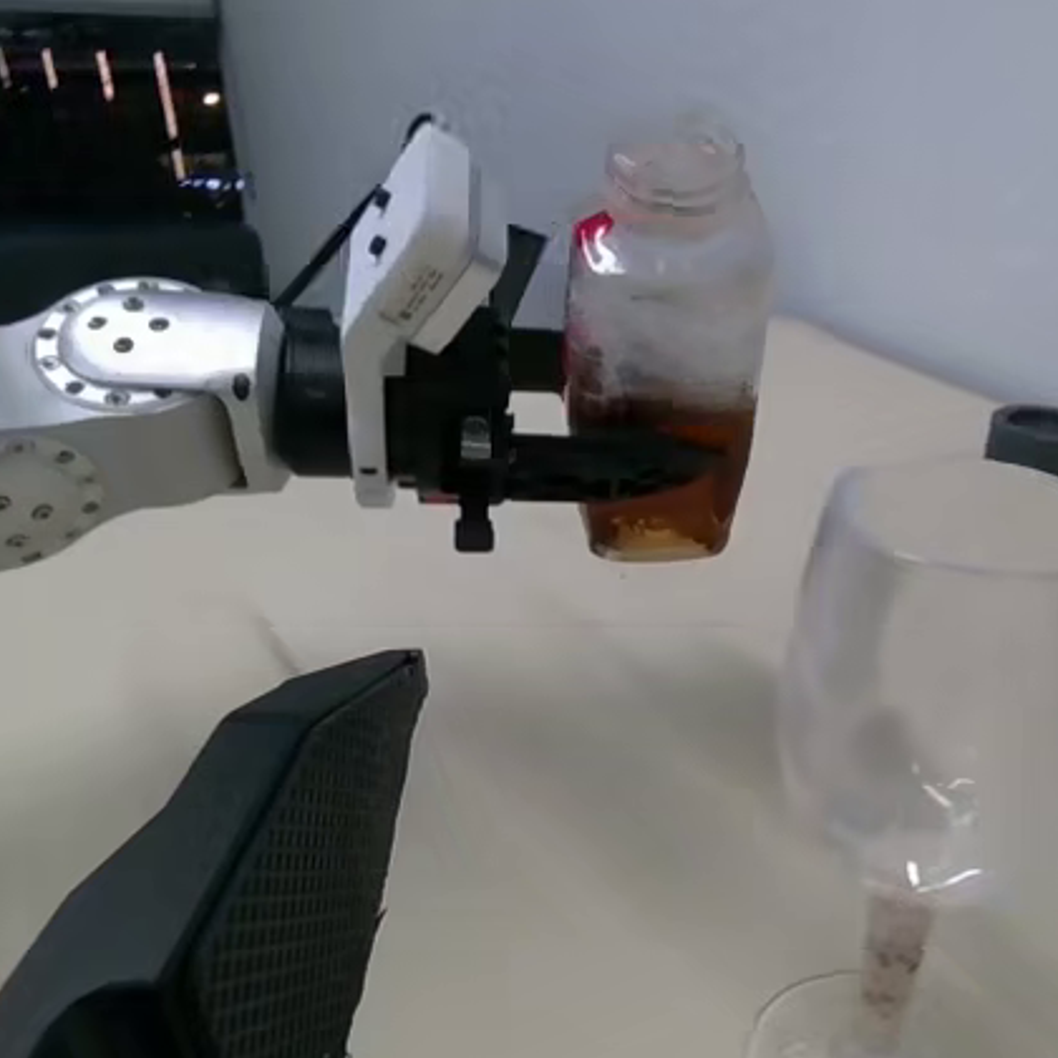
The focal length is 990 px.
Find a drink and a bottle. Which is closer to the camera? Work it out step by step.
Drink: at (676, 525), depth ≈ 33.6 cm
Bottle: at (668, 285), depth ≈ 26.4 cm
Depths: 26.4 < 33.6
Closer: bottle
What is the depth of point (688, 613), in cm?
46.7
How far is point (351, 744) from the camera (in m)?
0.082
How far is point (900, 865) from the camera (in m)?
0.209
